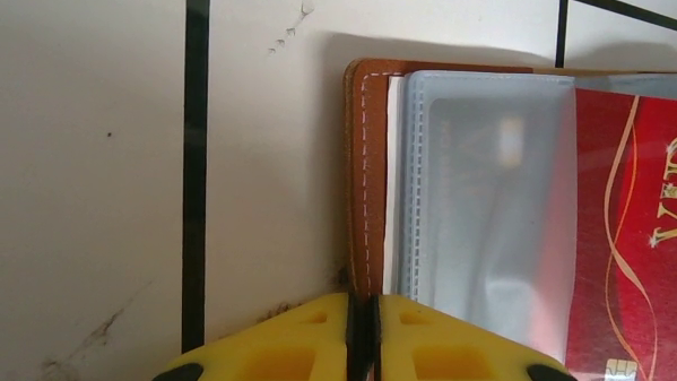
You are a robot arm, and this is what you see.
**Question:** Depth of the holder seen at [363, 196] from the viewer (millimetres)? Answer in a sentence.
**Answer:** From the look of it, the holder seen at [363, 196] is 87mm from the camera.

